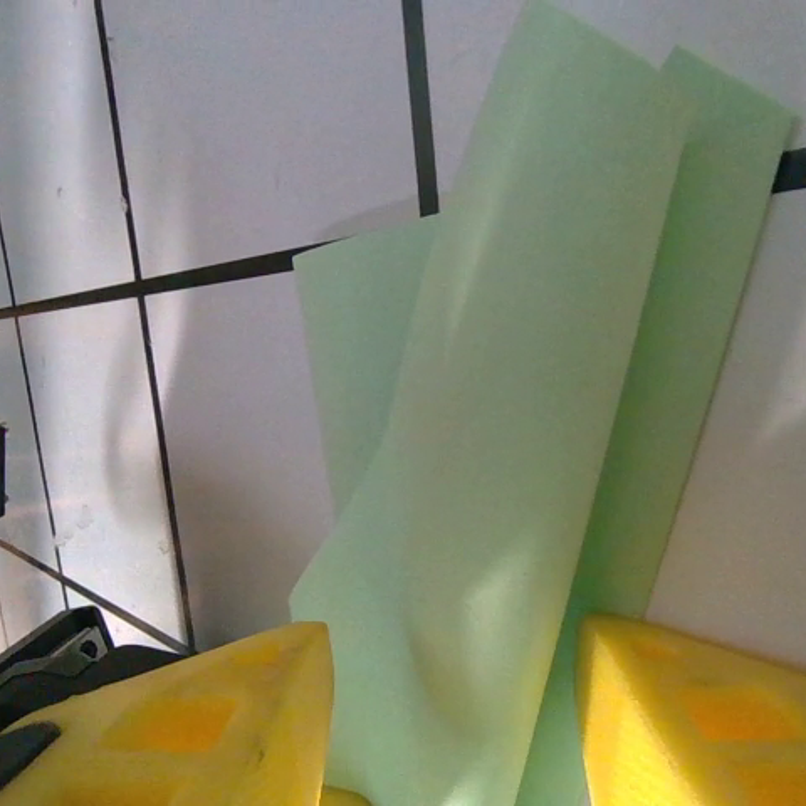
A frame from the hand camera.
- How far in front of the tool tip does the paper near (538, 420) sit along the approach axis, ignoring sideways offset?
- 0.6 centimeters
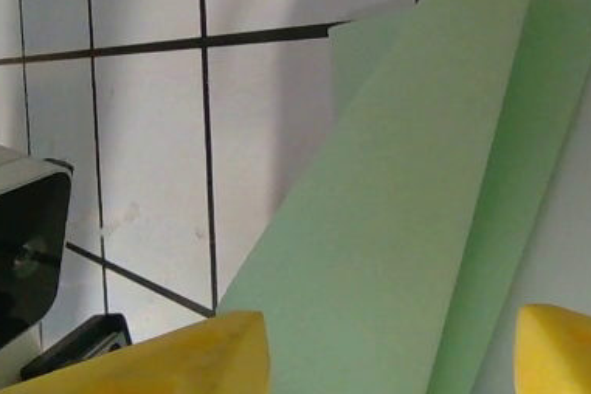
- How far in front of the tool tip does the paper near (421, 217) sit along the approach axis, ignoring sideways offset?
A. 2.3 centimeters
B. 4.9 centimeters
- B
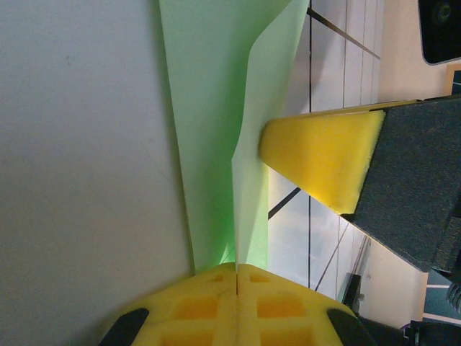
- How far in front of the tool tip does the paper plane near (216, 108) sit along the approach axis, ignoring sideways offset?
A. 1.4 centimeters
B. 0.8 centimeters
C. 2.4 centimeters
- C
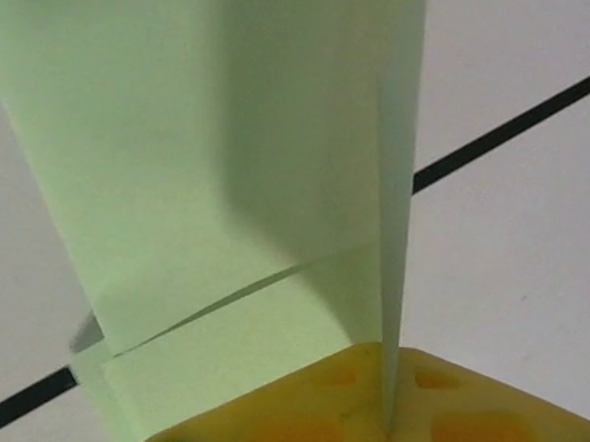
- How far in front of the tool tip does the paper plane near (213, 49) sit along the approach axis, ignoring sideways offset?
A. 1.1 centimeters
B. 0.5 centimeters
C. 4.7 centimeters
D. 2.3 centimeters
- C
